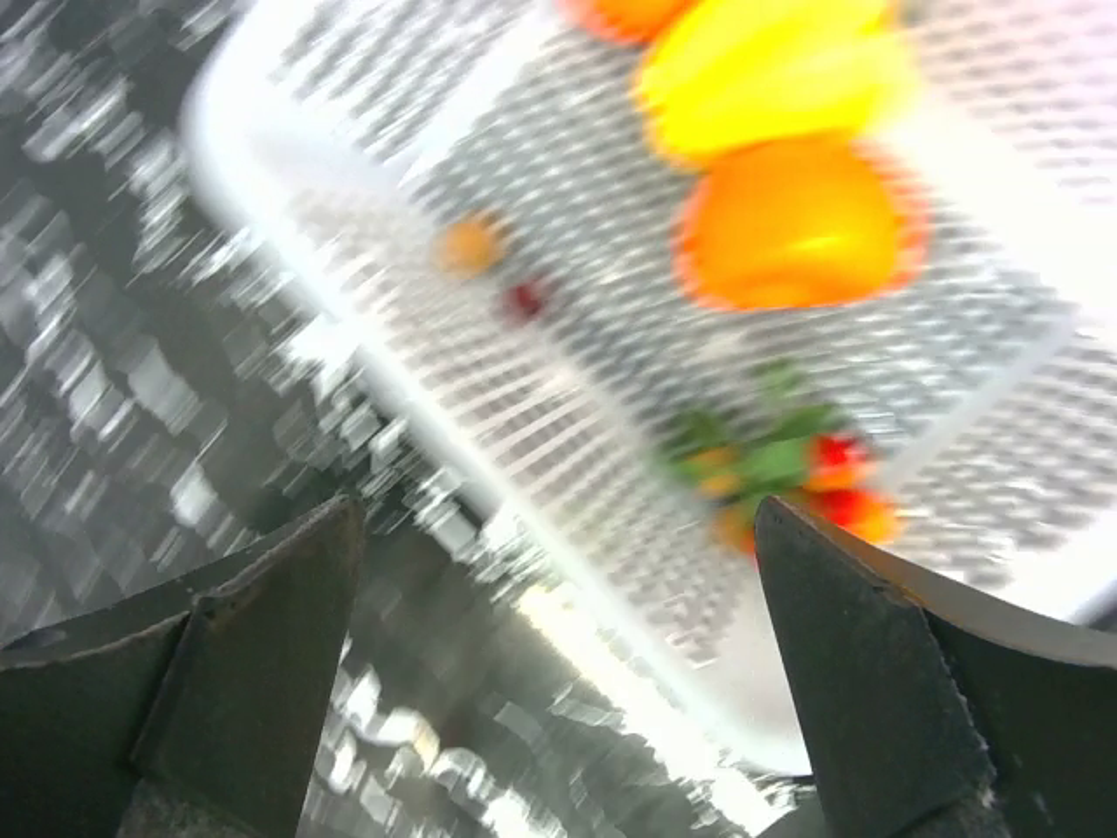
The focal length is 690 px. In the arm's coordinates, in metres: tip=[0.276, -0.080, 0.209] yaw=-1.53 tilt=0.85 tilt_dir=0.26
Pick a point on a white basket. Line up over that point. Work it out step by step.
White basket: at (355, 123)
Spot straight below the gripper: (655, 448)
Offset right in the image ≈ -0.133 m
Offset up in the image ≈ 0.154 m
Image right, in the arm's axes = (cos(yaw), sin(yaw)) = (cos(-1.53), sin(-1.53)) = (0.041, -0.999)
Image up, in the arm's axes = (-sin(yaw), cos(yaw)) = (0.999, 0.041)
Move = offset right × image right + offset up × image up = -0.133 × (0.041, -0.999) + 0.154 × (0.999, 0.041) = (0.148, 0.139) m
New position = tip + move = (0.276, -0.080) + (0.148, 0.139) = (0.424, 0.059) m
Distance to move = √(0.148² + 0.139²) = 0.203 m
Lined up before moving (within 0.02 m)? 0.203 ≥ 0.02, so no
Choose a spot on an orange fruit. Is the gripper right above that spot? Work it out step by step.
Orange fruit: at (800, 222)
Spot straight below the gripper: (655, 448)
Offset right in the image ≈ 0.061 m
Offset up in the image ≈ 0.089 m
Image right, in the arm's axes = (cos(yaw), sin(yaw)) = (cos(-1.53), sin(-1.53)) = (0.041, -0.999)
Image up, in the arm's axes = (-sin(yaw), cos(yaw)) = (0.999, 0.041)
Move = offset right × image right + offset up × image up = 0.061 × (0.041, -0.999) + 0.089 × (0.999, 0.041) = (0.091, -0.057) m
New position = tip + move = (0.276, -0.080) + (0.091, -0.057) = (0.367, -0.137) m
Distance to move = √(0.091² + (-0.057)²) = 0.107 m
Lined up (within 0.02 m)? 0.107 ≥ 0.02, so no
